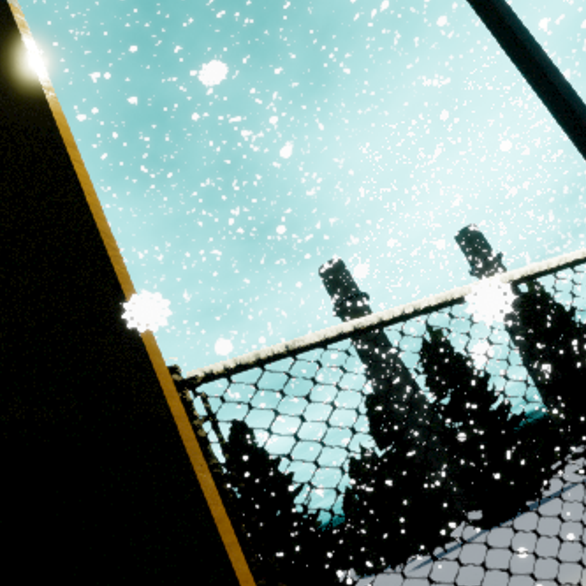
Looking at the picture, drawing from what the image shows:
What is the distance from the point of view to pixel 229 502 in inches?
84.7

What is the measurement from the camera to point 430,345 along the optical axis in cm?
3892

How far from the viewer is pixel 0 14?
9.88 ft

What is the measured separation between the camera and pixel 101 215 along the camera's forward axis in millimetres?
2524

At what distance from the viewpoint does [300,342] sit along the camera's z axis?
260cm

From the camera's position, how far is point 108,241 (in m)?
2.44

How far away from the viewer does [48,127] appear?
106 inches

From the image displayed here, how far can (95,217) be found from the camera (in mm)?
2483

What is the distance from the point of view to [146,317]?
213cm
